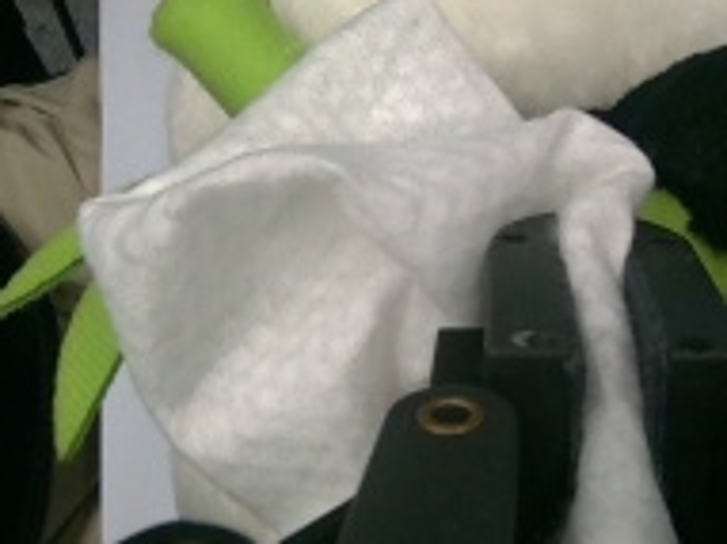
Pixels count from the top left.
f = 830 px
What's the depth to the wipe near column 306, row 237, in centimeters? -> 9.9 cm
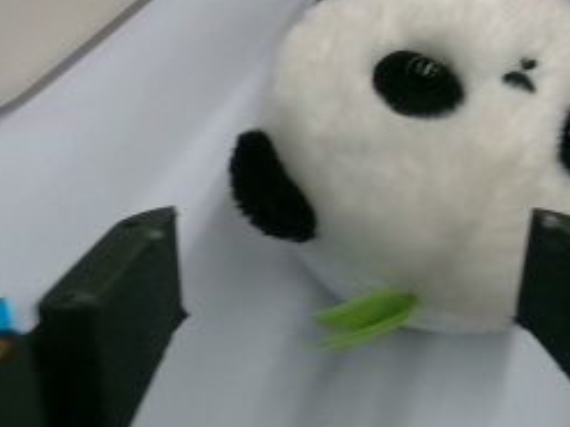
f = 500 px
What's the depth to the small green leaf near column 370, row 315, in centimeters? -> 15.1 cm
